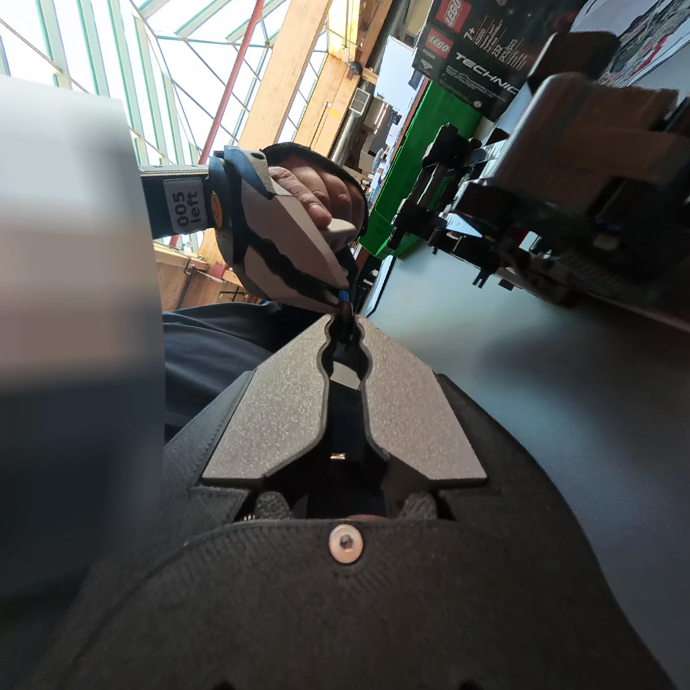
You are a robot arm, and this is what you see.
Q: What distance is the surface at 511,345 from the camera at?
[a] 0.300 metres
[b] 0.176 metres
A: [b] 0.176 metres
Q: Is the surface at 599,41 or the surface at 279,231 the nearer one?
[a] the surface at 599,41
[b] the surface at 279,231
A: [a] the surface at 599,41
Q: Between the surface at 615,408 and the surface at 606,307, which is further from where the shot was taken?
[a] the surface at 606,307
[b] the surface at 615,408
A: [a] the surface at 606,307
Q: How far is the surface at 229,178 from where the picture was taken?
[a] 0.091 metres
[b] 0.186 metres
A: [b] 0.186 metres
Q: At what distance from the camera does the surface at 29,22 appear?
[a] 3.314 metres
[b] 1.590 metres
A: [a] 3.314 metres
